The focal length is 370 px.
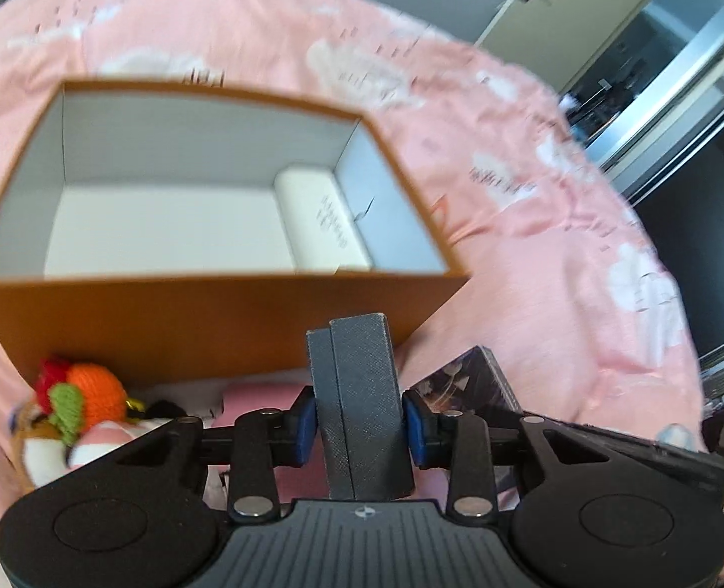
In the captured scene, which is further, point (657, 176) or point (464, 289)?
point (657, 176)

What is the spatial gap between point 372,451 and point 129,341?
0.134 m

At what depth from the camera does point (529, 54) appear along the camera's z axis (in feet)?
5.648

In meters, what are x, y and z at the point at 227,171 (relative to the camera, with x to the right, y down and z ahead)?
(-0.136, -0.125, 0.347)

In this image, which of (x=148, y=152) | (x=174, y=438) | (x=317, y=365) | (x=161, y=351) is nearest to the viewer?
(x=174, y=438)

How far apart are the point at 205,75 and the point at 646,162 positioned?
2.107 m

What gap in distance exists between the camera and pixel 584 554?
0.041 metres

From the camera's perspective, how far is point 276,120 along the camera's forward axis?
1.046ft

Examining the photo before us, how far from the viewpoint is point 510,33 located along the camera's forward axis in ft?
5.250

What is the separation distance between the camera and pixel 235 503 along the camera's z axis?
59 millimetres

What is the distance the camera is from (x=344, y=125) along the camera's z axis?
1.156 ft

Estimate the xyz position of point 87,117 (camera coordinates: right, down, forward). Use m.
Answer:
(-0.231, -0.152, 0.226)

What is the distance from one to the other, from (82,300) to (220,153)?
0.243 m

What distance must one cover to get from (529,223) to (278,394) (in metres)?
0.424

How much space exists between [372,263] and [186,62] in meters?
0.322

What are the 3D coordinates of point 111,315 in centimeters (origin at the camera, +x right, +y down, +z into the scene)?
(-11.4, 0.9, 14.3)

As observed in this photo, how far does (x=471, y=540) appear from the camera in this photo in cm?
5.0

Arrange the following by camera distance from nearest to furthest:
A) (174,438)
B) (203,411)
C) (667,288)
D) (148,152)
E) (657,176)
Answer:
(174,438), (203,411), (148,152), (667,288), (657,176)

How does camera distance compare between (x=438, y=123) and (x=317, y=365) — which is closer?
(x=317, y=365)

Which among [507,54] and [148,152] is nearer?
[148,152]

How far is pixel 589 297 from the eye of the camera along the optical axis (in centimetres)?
35.0

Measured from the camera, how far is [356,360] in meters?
0.134

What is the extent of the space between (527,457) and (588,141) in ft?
12.583
